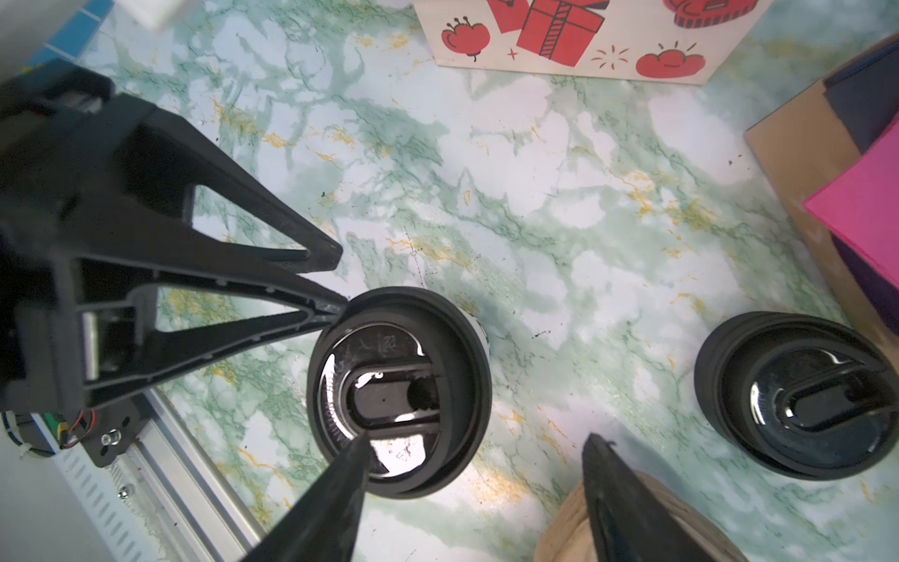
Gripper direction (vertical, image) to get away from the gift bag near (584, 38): down.
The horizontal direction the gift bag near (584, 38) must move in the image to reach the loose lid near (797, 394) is right.
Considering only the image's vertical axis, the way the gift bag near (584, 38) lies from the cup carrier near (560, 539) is up.
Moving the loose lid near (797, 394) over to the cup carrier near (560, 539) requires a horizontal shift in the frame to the left.
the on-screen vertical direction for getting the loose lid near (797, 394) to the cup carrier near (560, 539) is down
